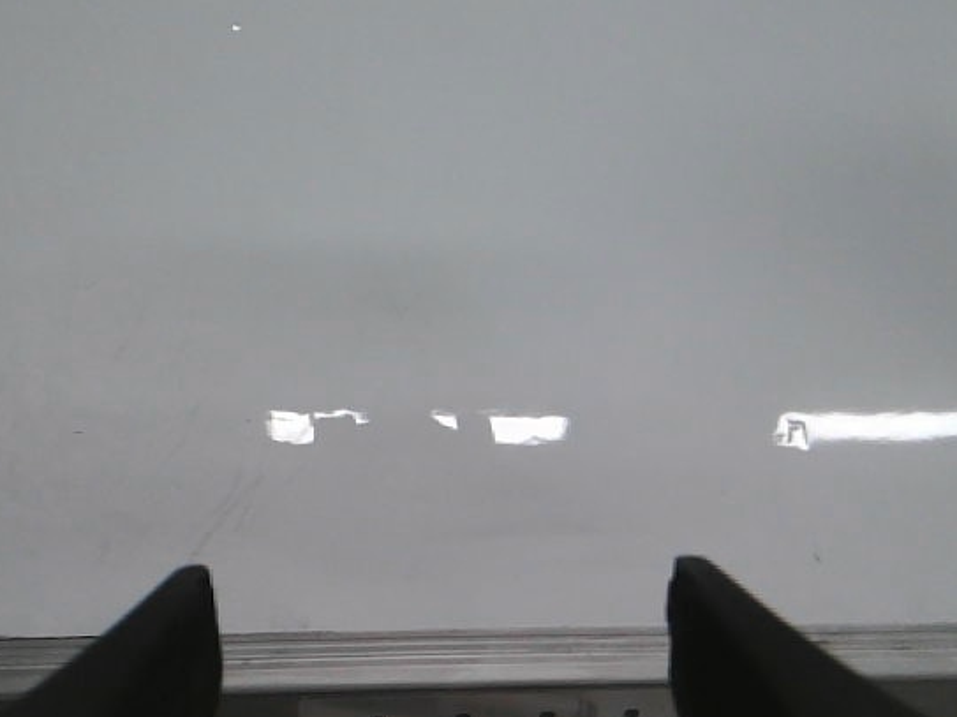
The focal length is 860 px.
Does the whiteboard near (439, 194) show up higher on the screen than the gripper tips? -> Yes.
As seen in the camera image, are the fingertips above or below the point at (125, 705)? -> The fingertips appear above the point at (125, 705) in the camera image.
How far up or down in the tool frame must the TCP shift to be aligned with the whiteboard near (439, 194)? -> The gripper should go 2.9 cm up.
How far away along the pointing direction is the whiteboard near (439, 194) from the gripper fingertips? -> That'd be 19.8 cm.
